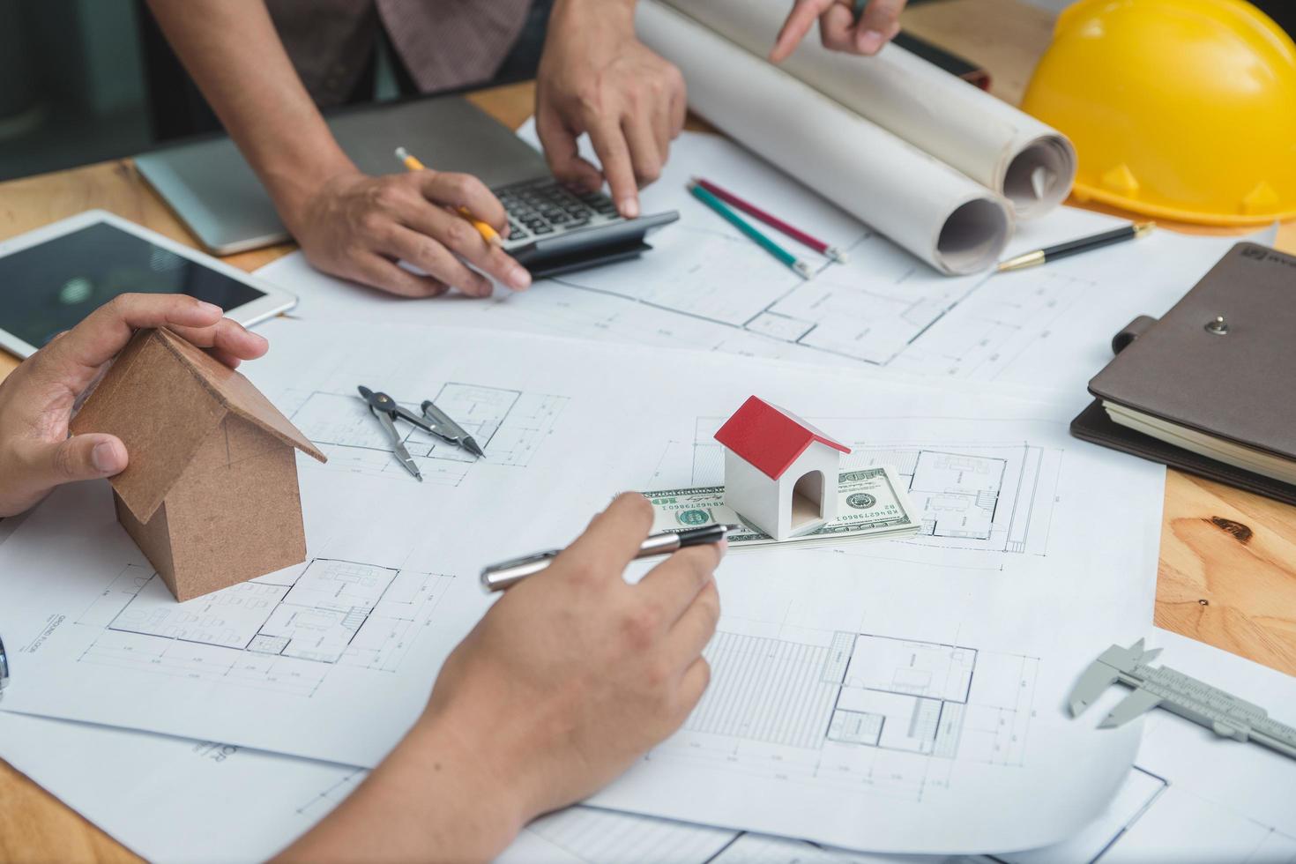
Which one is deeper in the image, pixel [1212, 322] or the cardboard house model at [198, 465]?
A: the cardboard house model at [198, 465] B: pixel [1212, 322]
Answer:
B
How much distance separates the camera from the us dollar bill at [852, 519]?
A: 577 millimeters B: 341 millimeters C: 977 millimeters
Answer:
C
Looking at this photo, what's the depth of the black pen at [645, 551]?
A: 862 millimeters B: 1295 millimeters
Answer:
A
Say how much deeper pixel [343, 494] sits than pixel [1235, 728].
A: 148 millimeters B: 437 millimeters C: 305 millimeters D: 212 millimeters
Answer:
A
